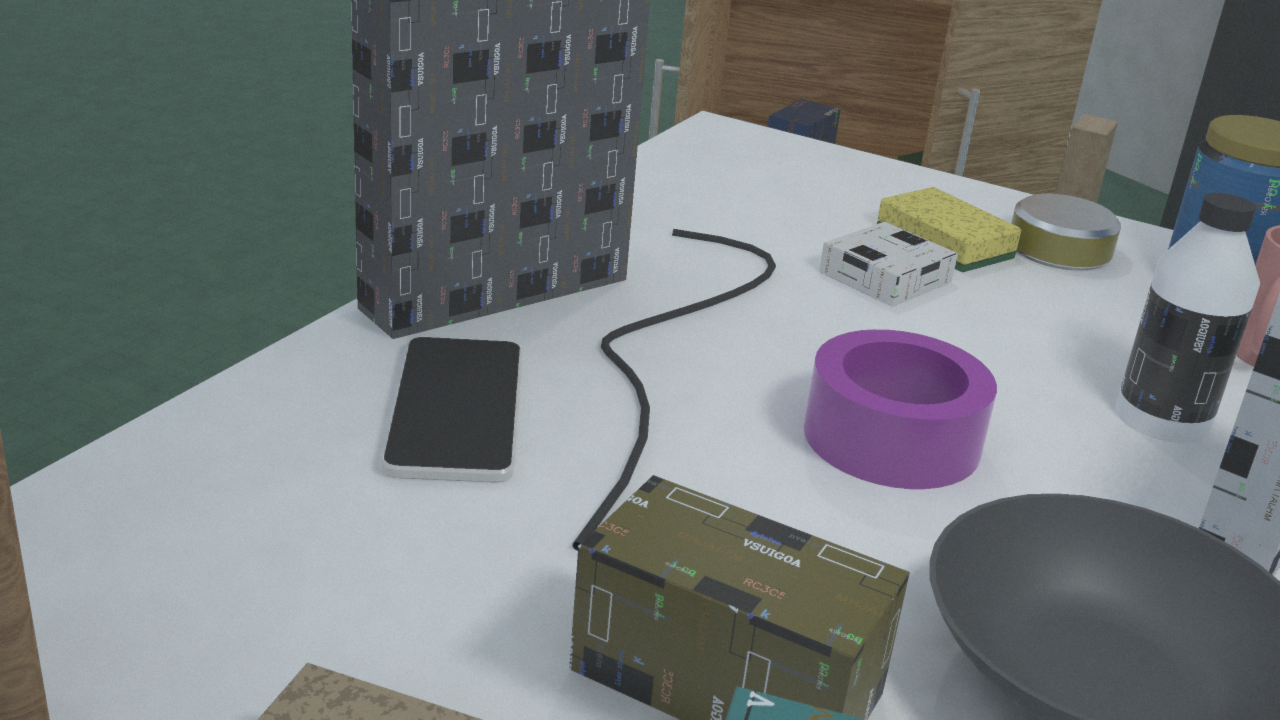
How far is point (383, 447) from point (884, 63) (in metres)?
1.622

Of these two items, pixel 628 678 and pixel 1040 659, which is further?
pixel 1040 659

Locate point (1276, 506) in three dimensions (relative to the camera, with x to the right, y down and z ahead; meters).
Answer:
(0.328, 0.075, 0.699)

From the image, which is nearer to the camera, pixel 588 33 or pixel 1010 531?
pixel 1010 531

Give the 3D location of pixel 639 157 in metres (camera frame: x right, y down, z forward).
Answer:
(0.000, -0.185, 1.238)

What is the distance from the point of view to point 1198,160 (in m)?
1.027

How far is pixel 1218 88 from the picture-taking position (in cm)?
344.7

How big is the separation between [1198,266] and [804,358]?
0.254m

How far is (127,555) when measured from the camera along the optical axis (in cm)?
68.2

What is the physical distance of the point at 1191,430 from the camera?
0.862 metres

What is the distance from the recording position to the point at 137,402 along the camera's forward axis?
2.513 meters

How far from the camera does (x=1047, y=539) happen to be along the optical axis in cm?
71.6

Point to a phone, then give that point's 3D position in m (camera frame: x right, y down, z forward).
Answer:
(455,411), at (-0.110, 0.031, 0.812)

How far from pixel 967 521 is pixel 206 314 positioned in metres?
2.397

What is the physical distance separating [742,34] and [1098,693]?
172.4 cm

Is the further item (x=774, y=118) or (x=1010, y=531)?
(x=774, y=118)

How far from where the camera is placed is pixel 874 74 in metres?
2.218

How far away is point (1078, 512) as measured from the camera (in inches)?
28.30
